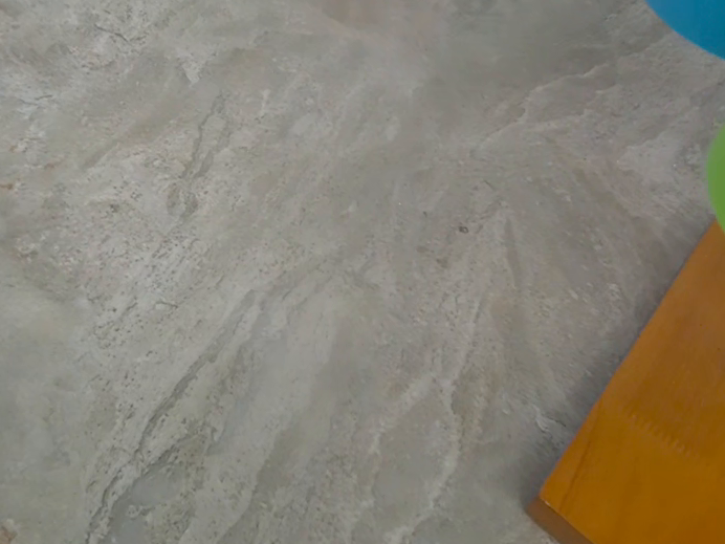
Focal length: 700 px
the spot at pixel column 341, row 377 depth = 345 mm
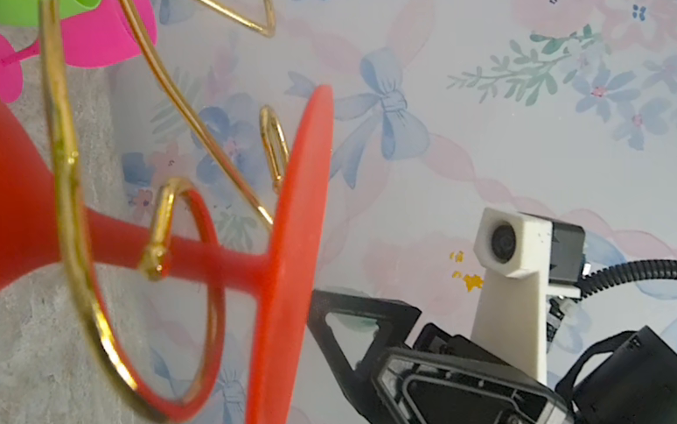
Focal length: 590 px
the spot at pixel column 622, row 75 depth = 726 mm
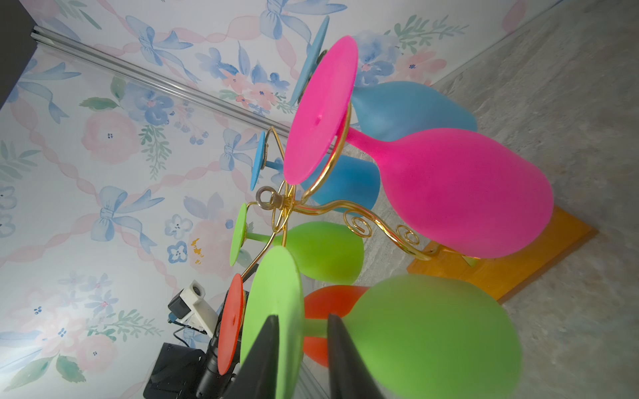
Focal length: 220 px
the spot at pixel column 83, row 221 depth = 595 mm
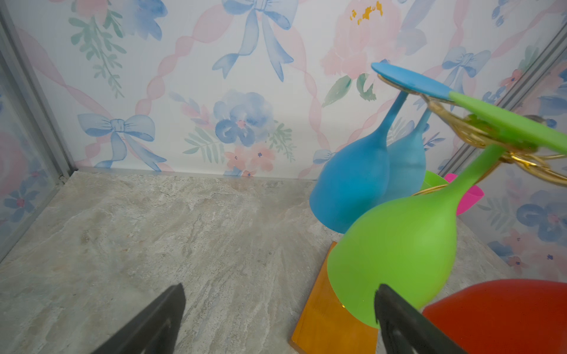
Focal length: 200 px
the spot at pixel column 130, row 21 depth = 348 mm
